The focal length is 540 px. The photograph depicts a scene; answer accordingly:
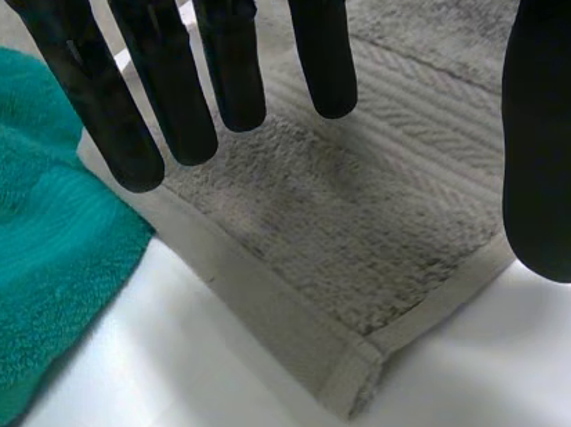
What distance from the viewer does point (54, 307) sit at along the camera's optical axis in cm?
19.7

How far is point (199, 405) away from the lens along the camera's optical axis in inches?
6.07

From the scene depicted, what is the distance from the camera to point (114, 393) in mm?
175

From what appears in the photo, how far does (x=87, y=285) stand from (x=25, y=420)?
5.1cm

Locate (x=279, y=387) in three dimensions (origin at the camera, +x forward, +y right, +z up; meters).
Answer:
(0.148, -0.001, -0.048)

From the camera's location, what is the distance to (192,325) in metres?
0.18

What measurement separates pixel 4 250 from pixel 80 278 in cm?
4.1

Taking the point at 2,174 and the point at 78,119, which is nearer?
the point at 2,174

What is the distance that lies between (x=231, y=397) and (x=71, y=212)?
127 mm

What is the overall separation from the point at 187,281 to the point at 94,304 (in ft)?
0.12

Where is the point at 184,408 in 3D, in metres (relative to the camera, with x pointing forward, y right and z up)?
(0.156, -0.029, -0.057)

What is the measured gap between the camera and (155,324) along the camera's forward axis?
0.625 feet

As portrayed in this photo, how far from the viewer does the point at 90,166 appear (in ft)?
0.83

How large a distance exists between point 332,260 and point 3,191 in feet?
0.50

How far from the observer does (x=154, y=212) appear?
9.07 inches

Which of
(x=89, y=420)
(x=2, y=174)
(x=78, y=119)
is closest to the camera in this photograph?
(x=89, y=420)

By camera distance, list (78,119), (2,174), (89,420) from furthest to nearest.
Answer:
(78,119) → (2,174) → (89,420)

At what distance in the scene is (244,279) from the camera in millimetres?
183

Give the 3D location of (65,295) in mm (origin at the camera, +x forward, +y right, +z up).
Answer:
(202, -81, -30)

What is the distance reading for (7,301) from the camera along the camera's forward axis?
0.645 feet

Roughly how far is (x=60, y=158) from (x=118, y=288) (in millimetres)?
79
